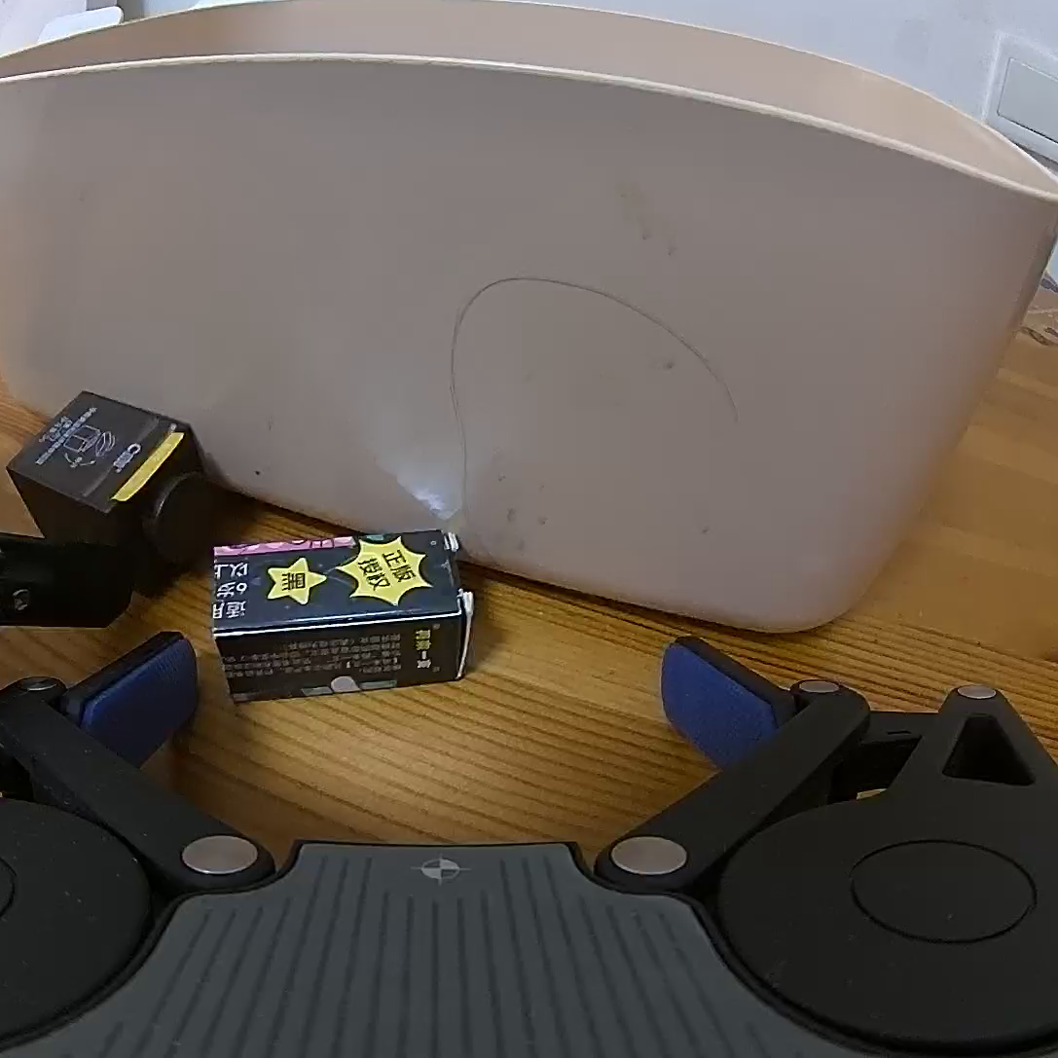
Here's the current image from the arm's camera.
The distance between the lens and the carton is 139 millimetres.
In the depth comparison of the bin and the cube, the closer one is the bin.
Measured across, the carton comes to 33 millimetres.
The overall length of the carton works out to 52 millimetres.
